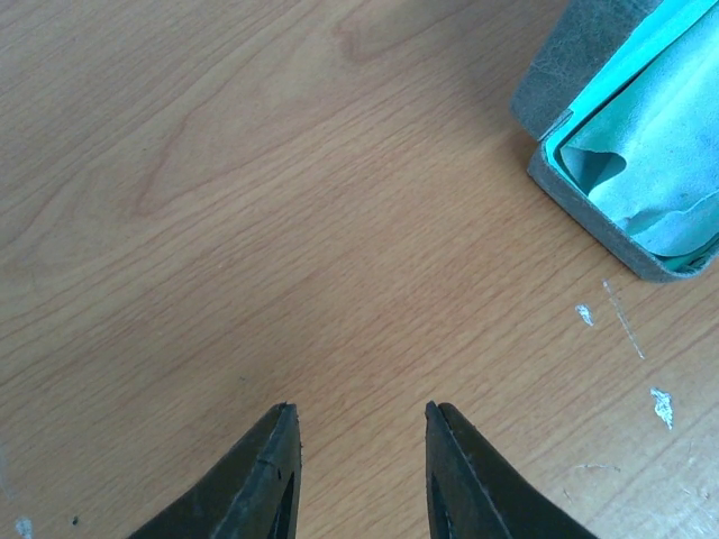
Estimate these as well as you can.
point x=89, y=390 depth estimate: 15.7 cm.
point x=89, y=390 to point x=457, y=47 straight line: 19.4 cm.
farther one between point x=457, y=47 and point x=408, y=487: Point x=457, y=47.
